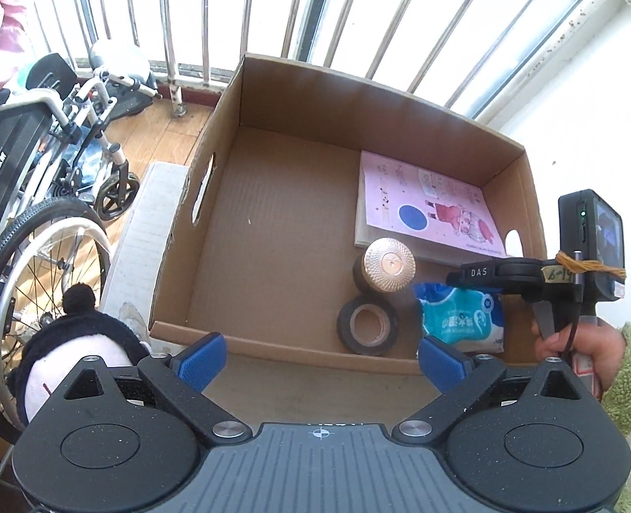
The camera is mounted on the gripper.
Work out how far the booklet near (x=427, y=197) is from the camera's viewpoint. -> About 36.1 centimetres
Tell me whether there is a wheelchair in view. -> Yes, on the left.
Along the viewing direction, how far away is the jar near (x=389, y=267)? -> About 30.3 centimetres
How far does the jar near (x=389, y=267) sit from the tape roll near (x=368, y=326)? -> About 6.7 centimetres
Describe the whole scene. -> An open cardboard box sits near a railing by a bright window, with a few small items gathered on its right side, including a roll of black tape, a blue packet and a pink-covered book or box. A wheelchair stands on the wooden floor to the left, and a hand on the right holds a dark device. Dark gripper jaws with blue tips reach in from the bottom.
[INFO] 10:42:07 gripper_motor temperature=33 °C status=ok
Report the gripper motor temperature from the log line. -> The gripper motor temperature is 33 °C.
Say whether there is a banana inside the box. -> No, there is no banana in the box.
